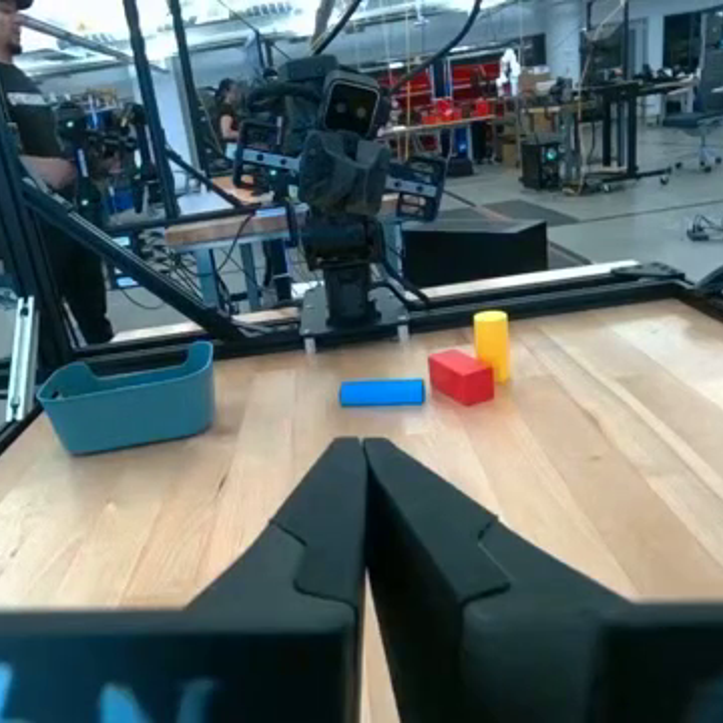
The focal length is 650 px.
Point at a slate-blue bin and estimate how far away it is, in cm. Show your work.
Position in the image: (123, 410)
Endpoints: (50, 413), (214, 386)
Apparent span = sqrt((214 - 50)^2 + (413 - 386)^2) = 166 px
True span: about 14.1 cm
Distance = focal length * true span / apparent span = 650 * 14.1 / 166 = 55.2 cm
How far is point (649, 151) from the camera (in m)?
5.34
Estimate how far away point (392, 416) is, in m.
0.56
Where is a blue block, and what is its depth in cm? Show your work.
Position in the image: (370, 392)
Endpoints: (340, 394), (424, 391)
Apparent span = sqrt((424 - 340)^2 + (394 - 391)^2) = 84 px
True span: about 7.6 cm
Distance = focal length * true span / apparent span = 650 * 7.6 / 84 = 58.8 cm
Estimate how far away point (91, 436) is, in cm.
56.3
